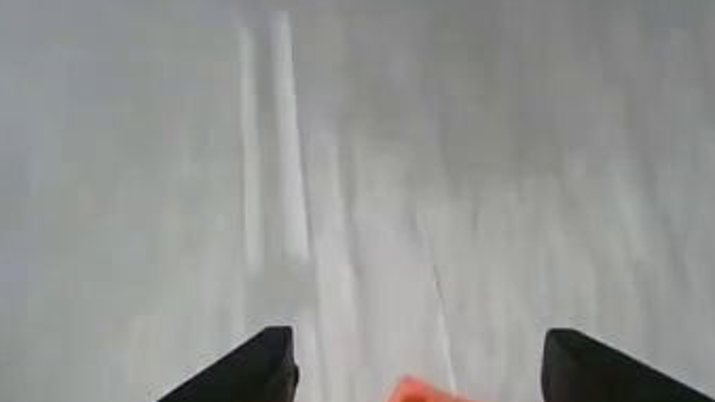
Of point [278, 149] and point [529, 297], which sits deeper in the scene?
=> point [278, 149]
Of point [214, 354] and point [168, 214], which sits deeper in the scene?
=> point [168, 214]
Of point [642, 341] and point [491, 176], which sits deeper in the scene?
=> point [491, 176]
